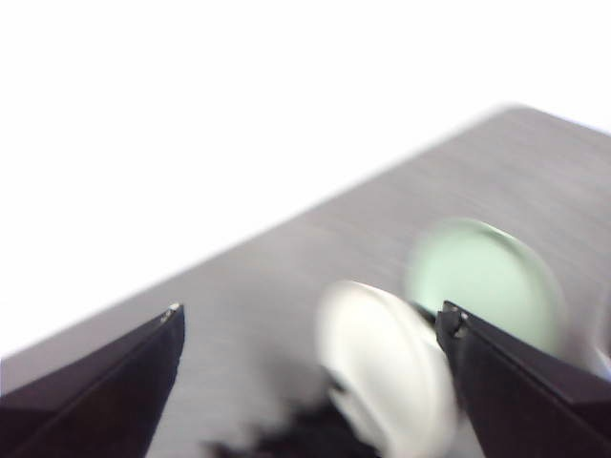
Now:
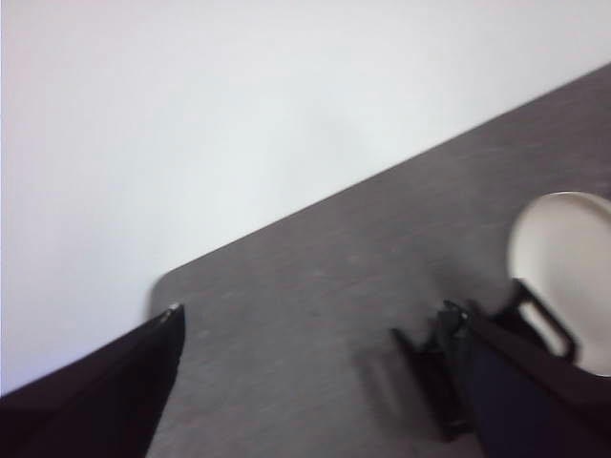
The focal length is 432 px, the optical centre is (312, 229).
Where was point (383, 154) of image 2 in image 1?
[199, 231]
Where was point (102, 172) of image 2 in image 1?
out of view
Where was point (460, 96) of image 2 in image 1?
[270, 176]
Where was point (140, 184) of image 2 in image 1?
out of view
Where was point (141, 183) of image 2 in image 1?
out of view
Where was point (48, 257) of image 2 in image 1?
out of view
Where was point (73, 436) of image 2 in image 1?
on the gripper
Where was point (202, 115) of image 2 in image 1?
out of view
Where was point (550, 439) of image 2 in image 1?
on the gripper
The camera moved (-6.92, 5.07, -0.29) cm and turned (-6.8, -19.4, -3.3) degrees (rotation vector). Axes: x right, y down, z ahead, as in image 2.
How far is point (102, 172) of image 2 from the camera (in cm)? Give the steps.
Match in image 1: out of view, so can't triangulate
Depth by eye ≈ 78.9 cm
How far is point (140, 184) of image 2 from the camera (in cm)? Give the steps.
Match in image 1: out of view, so can't triangulate
Depth by eye ≈ 81.9 cm
